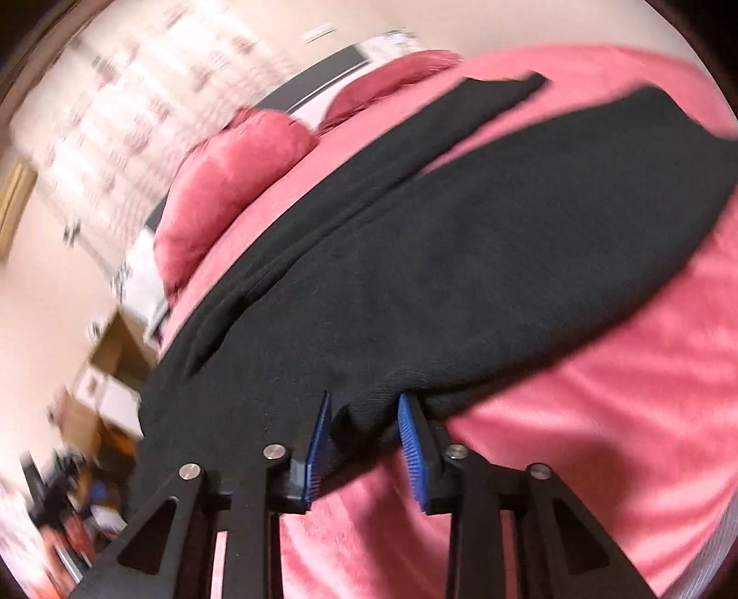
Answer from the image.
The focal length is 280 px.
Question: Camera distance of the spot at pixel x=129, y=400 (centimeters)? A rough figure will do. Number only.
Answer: 115

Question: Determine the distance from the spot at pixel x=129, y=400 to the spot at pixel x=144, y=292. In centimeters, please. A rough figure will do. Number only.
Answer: 76

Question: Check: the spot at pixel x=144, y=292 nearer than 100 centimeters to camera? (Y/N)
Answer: N

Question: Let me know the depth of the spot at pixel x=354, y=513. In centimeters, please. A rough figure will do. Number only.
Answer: 14

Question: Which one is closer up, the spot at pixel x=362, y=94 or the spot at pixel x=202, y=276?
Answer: spot at pixel x=202, y=276

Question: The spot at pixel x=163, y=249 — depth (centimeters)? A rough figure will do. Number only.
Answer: 88

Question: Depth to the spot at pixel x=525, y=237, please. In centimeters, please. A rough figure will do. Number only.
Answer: 14

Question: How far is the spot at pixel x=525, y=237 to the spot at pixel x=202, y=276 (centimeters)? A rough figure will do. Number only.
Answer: 85

